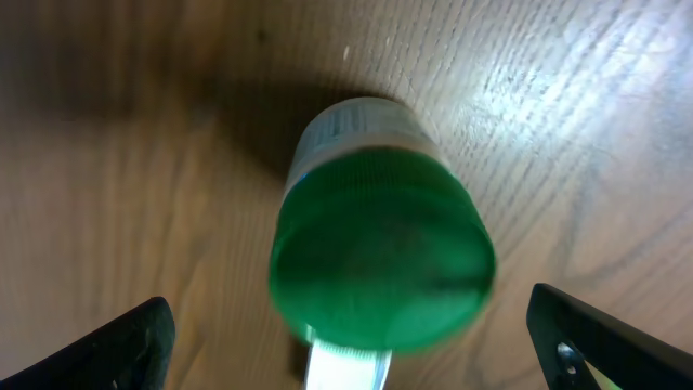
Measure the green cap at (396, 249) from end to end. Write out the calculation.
Actual size: about 5.7 cm
Edge pixels: (274, 242), (494, 255)
Size in the image = sqrt((494 - 274)^2 + (255 - 242)^2) = 220 px
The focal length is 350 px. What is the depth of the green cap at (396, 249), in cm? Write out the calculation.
Depth = focal length * actual size / size in the image = 350 * 5.7 / 220 = 9.1 cm
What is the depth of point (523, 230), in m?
0.195
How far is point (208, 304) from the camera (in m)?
0.225
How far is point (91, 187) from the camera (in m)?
0.183
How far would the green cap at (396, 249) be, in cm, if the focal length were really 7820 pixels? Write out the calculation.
Depth = focal length * actual size / size in the image = 7820 * 5.7 / 220 = 202.6 cm
